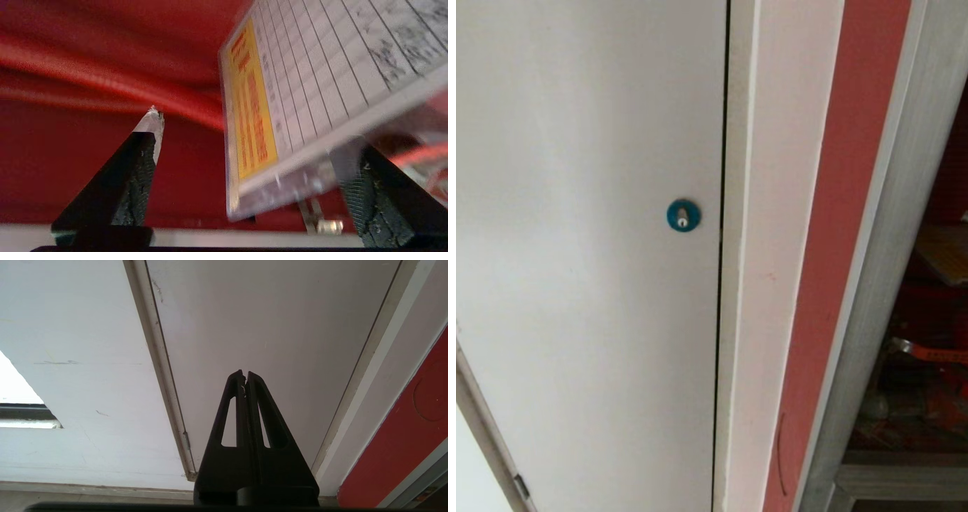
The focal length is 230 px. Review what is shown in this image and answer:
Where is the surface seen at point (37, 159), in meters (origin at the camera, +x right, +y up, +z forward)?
(-0.155, -0.026, 0.186)

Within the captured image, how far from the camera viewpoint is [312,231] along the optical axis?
0.967ft

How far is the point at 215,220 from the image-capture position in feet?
0.783

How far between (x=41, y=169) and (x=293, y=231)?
0.270 meters

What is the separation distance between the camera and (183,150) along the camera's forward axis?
25.6cm

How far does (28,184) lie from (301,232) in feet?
0.934

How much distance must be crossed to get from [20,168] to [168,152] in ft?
0.400

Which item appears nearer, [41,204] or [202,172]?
[41,204]

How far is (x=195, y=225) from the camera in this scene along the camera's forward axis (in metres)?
0.227

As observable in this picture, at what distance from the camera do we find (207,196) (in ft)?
0.804

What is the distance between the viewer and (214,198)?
0.247 m

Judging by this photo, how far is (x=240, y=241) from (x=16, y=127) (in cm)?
23.1

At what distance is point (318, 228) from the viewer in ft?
0.986

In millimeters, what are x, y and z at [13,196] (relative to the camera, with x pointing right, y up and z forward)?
(-158, -51, 169)

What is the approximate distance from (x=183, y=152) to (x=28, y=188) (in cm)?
13.3

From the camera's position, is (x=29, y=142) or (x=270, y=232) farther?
(x=270, y=232)

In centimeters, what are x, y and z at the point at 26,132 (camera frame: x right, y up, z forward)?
(-16.8, -0.4, 19.0)

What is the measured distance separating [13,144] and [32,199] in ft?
0.159

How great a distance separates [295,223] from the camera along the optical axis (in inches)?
11.44

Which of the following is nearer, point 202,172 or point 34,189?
point 34,189

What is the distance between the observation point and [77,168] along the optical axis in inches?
7.75
